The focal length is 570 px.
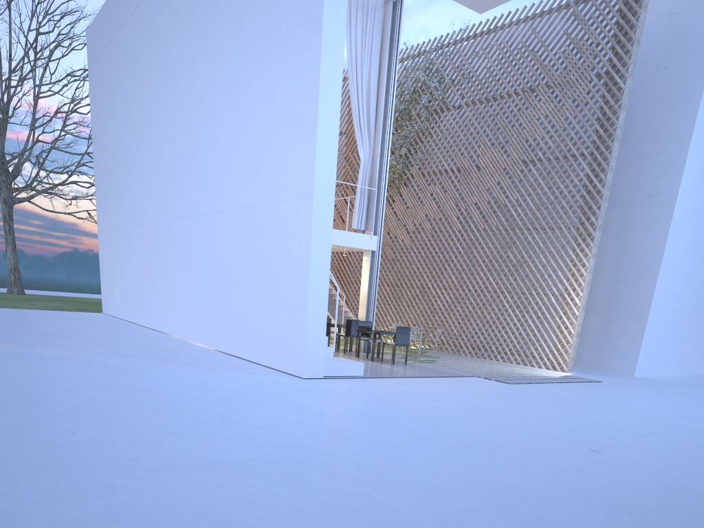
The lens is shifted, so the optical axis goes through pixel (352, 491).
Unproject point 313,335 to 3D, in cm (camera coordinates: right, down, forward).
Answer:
(-32, -129, 468)

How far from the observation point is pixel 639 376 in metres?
7.47

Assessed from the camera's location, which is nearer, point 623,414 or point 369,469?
point 369,469

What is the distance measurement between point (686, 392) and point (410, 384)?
331 centimetres

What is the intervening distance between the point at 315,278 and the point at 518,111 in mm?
4676

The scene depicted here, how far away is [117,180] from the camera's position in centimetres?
867

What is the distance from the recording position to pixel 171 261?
280 inches

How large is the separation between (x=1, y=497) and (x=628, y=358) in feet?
24.9

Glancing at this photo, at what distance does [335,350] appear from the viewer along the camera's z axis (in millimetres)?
7254

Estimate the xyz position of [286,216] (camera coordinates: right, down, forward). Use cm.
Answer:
(-54, -227, 467)

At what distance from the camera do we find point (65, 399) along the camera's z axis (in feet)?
10.7

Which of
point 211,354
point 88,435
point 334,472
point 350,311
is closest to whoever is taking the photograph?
point 334,472

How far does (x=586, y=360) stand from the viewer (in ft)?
26.1

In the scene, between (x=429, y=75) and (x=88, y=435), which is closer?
(x=88, y=435)

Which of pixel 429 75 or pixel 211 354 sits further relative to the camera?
pixel 429 75

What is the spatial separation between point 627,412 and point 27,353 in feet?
16.5

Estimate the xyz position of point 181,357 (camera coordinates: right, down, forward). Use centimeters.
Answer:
(-164, -128, 544)

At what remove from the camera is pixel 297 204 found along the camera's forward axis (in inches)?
178

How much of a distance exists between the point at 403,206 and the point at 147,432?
24.5 feet

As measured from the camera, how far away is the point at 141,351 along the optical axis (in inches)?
222

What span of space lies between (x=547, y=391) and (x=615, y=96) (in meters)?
3.70

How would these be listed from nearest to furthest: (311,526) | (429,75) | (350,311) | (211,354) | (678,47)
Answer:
(311,526), (211,354), (678,47), (429,75), (350,311)
